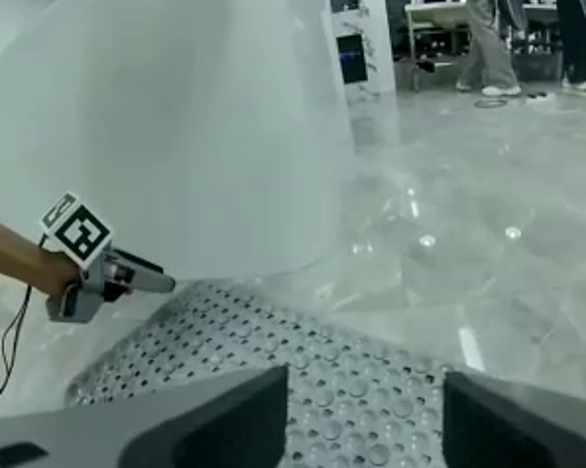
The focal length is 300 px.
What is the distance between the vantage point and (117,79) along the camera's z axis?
427 millimetres

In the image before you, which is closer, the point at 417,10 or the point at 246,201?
the point at 246,201

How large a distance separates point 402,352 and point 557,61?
3831 millimetres

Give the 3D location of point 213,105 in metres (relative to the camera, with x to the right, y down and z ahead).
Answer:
(-0.121, -0.185, 0.420)

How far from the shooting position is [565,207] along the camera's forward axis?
1.499 feet

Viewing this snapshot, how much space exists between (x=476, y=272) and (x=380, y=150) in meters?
0.756

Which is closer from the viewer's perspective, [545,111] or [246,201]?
[246,201]

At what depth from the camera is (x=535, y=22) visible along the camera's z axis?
1.984 meters

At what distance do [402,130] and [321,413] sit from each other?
49.58 inches

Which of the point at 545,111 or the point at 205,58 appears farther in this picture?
the point at 545,111

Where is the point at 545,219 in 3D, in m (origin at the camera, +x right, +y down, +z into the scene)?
(0.492, -0.028, 0.448)

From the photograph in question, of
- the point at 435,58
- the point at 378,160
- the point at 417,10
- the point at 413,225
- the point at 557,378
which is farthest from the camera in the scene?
the point at 435,58

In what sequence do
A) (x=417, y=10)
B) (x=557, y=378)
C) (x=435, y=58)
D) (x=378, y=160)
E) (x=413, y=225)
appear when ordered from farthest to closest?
(x=435, y=58), (x=417, y=10), (x=378, y=160), (x=413, y=225), (x=557, y=378)

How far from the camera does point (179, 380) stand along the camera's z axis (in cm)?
39.5

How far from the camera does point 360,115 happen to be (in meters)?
1.821

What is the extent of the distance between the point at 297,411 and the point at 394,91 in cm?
302.8

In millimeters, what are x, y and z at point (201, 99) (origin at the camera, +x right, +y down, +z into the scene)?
(-139, -193, 419)

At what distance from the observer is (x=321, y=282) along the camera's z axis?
0.501m

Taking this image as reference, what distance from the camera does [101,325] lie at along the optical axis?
558 mm

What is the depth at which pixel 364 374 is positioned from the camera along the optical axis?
32.0cm

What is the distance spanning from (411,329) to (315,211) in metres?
0.265

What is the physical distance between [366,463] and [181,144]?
19.08 inches

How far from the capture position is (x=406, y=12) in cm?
216.6
